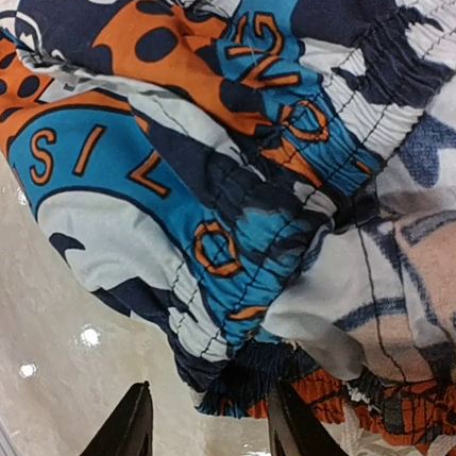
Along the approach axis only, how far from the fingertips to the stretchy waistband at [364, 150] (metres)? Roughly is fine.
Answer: Around 0.02 metres forward.
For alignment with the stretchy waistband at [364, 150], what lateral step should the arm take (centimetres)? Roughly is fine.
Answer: It comes to 4 centimetres right.
